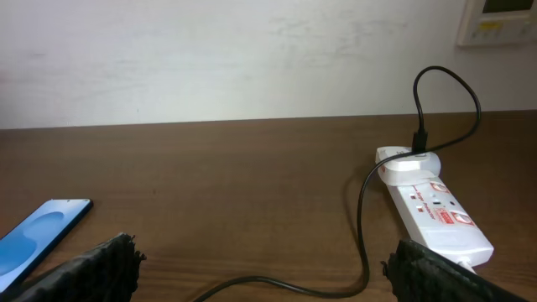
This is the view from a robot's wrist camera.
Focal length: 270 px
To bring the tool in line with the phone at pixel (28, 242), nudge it left.
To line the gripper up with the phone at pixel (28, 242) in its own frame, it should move 11.3 inches left and 6.5 inches down.
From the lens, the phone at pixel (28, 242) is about 12.8 inches away.
